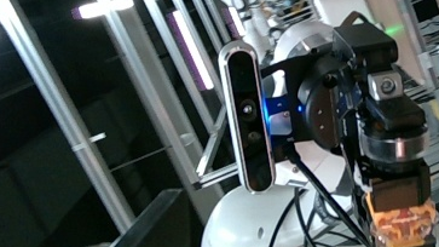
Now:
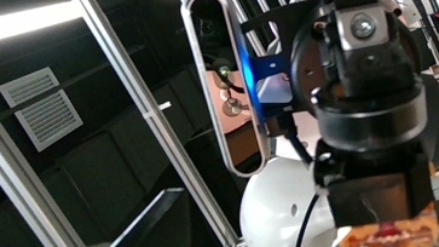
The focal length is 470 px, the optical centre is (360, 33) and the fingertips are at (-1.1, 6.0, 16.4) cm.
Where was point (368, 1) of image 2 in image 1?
[387, 68]
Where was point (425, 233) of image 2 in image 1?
[426, 215]
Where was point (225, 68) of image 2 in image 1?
[249, 107]
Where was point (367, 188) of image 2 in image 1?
[394, 186]
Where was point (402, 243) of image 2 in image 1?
[412, 223]
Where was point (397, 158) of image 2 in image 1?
[413, 167]
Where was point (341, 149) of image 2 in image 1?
[379, 161]
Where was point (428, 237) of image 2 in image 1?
[428, 218]
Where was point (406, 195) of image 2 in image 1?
[418, 191]
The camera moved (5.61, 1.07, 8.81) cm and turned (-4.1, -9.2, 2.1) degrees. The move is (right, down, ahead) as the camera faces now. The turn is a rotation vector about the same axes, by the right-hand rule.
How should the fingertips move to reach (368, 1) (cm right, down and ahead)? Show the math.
Match in image 1: (387, 68)
Lens distortion: small
Without the rotation = (387, 68) rotated by (4.1, 9.2, -2.1) degrees = (465, 32)
Disparity in x = 465 − 368 = 97 px
Pixels from centre = 465 − 360 = 105 px
Depth = (focal length × move right − pixels from centre × move ahead) ÷ disparity = (470 × 5.61 − 105 × 8.81) ÷ 97 = (2636.7 − 925.05) ÷ 97 = 1711.65 ÷ 97 = 17.6 cm
Right of the camera = (x − centre x) × depth ÷ focal length = (368 − 360) × 17.6 ÷ 470 = 0.3 cm
Down from the camera = (y − centre y) × depth ÷ focal length = (1 − 33) × 17.6 ÷ 470 = -1.2 cm
Offset = (right, down, depth) − fingertips = (0.3, -1.2, 17.6) − (-1.1, 6.0, 16.4) = (1.4, -7.2, 1.2) cm
Between the fingers? no
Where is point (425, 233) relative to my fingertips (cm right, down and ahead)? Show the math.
Match in image 1: (426, 215)
Lens distortion: small
Without the rotation = (426, 215) rotated by (4.1, 9.2, -2.1) degrees = (509, 179)
Disparity in x = 509 − 425 = 84 px
Pixels from centre = 509 − 360 = 149 px
Depth = (focal length × move right − pixels from centre × move ahead) ÷ disparity = (470 × 5.61 − 149 × 8.81) ÷ 84 = (2636.7 − 1312.69) ÷ 84 = 1324.01 ÷ 84 = 15.8 cm
Right of the camera = (x − centre x) × depth ÷ focal length = (425 − 360) × 15.8 ÷ 470 = 2.2 cm
Down from the camera = (y − centre y) × depth ÷ focal length = (233 − 33) × 15.8 ÷ 470 = 6.7 cm
Offset = (right, down, depth) − fingertips = (2.2, 6.7, 15.8) − (-1.1, 6.0, 16.4) = (3.3, 0.7, -0.6) cm
Between the fingers? maybe
